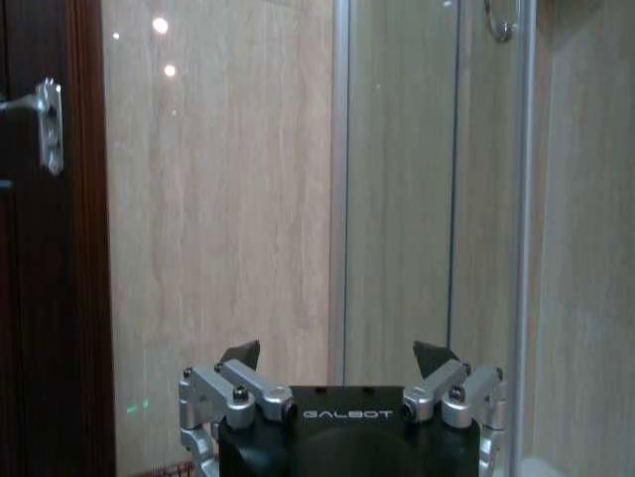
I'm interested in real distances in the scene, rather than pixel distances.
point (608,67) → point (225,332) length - 131.2 centimeters
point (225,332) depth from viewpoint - 79.6 centimeters
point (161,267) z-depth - 73.3 centimeters
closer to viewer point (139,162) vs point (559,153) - Point (139,162)
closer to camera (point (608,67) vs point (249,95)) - Point (249,95)
